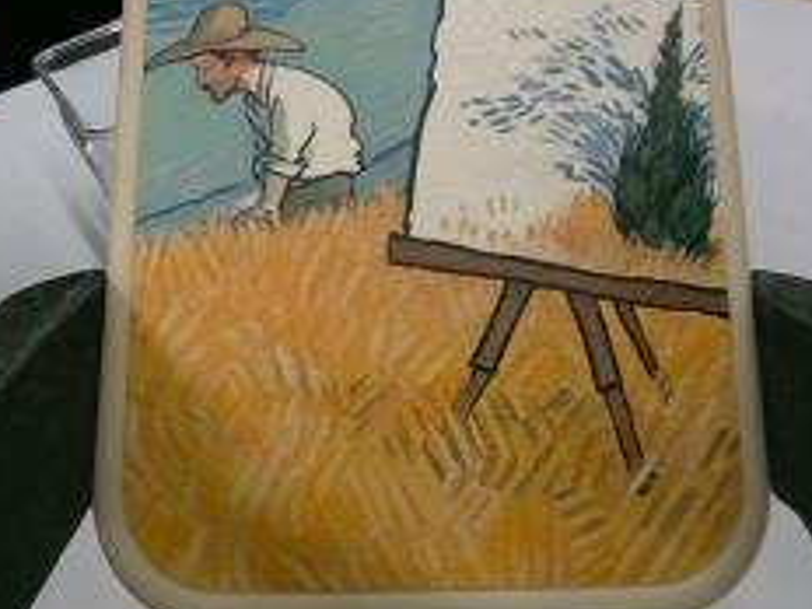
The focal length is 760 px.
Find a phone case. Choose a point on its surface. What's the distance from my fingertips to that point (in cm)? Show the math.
Where the fingertips would meet: pixel (418, 306), depth ≈ 11.2 cm
Phone case: pixel (428, 435), depth ≈ 8.2 cm
Forward = object depth - fingertip depth = 8.2 - 11.2 = -3.0 cm
Right of the fingertips ≈ -0.1 cm
Down from the fingertips ≈ 1.2 cm
Straight-line distance = √(forward² + right² + down²) = √((-3.0)² + (-0.1)² + 1.2²) = 3.2 cm
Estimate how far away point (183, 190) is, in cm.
8.7
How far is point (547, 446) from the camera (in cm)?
8.2
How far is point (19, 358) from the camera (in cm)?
6.9
